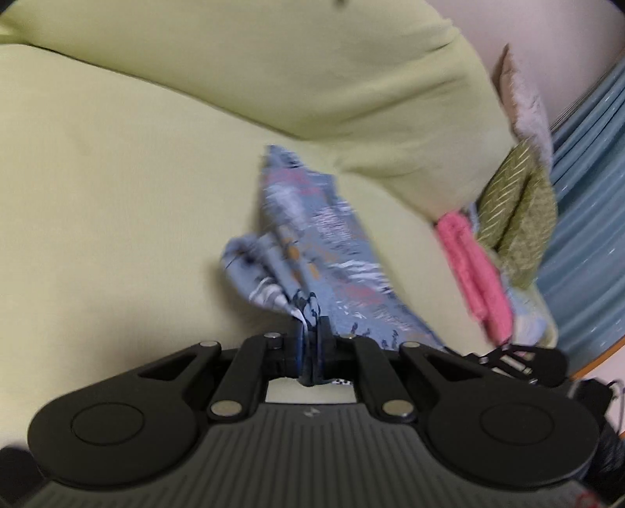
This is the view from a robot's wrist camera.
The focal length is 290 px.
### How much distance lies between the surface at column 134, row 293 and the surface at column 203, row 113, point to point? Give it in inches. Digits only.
13.2

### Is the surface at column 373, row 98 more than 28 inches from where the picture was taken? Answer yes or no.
no

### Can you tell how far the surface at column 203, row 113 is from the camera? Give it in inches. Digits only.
16.1

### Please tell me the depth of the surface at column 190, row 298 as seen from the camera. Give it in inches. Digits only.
9.0

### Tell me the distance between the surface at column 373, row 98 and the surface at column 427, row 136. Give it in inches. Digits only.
6.5

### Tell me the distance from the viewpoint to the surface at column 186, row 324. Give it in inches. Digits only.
8.4

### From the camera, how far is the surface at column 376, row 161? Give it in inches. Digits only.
24.1

